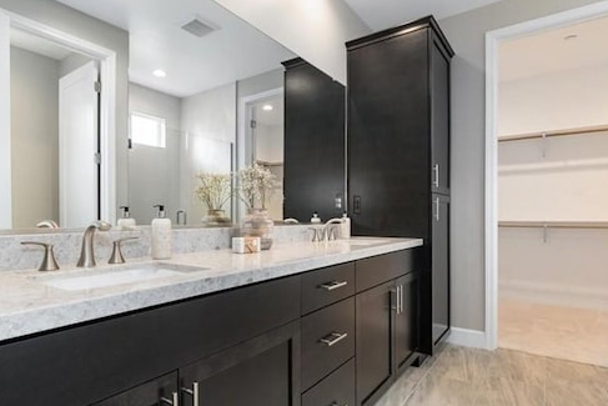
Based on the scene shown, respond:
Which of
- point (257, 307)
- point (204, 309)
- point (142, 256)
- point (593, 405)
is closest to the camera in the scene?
point (204, 309)

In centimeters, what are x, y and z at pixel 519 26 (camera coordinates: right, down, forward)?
(166, -136, 299)

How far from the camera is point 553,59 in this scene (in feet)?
13.5

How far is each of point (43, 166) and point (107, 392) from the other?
2.76 feet

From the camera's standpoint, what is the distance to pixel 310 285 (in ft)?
4.60

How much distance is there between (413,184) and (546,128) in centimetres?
282

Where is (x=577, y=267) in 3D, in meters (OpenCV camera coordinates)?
(3.12, 0.75, 4.38)

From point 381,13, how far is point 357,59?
1.89ft

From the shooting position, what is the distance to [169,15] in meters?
1.65

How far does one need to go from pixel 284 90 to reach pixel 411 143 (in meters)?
0.99

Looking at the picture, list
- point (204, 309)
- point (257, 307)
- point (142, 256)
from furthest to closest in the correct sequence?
1. point (142, 256)
2. point (257, 307)
3. point (204, 309)

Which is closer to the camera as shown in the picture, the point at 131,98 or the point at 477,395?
the point at 131,98

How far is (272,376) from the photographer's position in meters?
1.18

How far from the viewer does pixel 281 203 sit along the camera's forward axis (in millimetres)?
2404

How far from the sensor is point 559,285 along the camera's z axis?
4.45 m

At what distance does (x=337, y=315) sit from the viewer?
5.15 ft

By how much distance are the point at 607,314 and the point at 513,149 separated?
81.3 inches

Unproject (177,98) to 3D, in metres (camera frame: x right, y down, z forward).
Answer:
(-0.60, -0.49, 1.70)

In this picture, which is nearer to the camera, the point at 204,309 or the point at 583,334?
the point at 204,309

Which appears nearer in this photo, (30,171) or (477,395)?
(30,171)

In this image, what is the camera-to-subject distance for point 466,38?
3.19 meters

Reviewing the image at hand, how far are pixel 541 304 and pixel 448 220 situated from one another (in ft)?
7.86

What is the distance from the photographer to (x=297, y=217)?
254 cm
